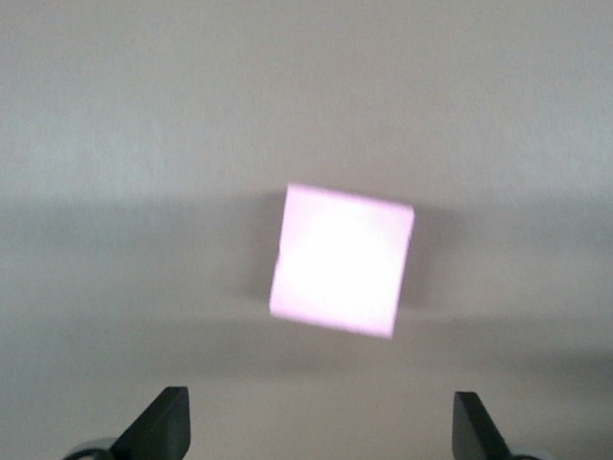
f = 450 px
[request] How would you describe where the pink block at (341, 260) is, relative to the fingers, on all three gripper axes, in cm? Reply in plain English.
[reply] The move is 0.6 centimetres to the right, 5.0 centimetres up and 5.0 centimetres forward.
